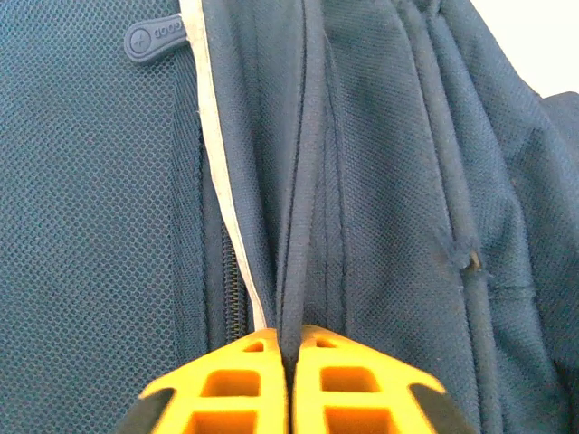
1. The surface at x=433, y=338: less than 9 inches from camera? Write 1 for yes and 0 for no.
1
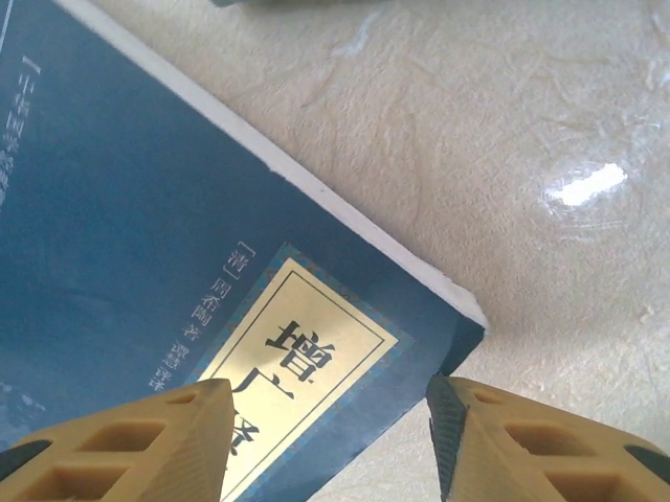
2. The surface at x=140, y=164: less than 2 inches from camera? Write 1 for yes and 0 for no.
0
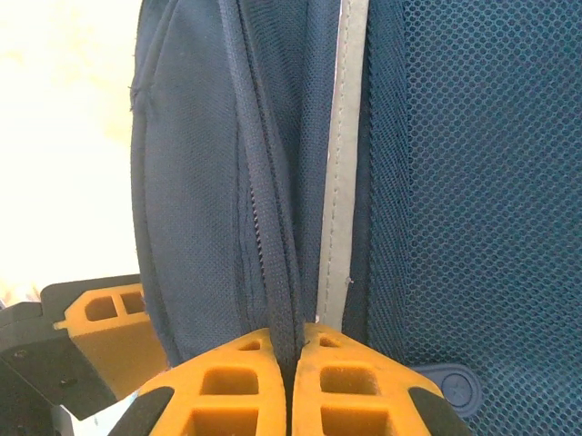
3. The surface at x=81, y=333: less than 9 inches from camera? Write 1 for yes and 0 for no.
1
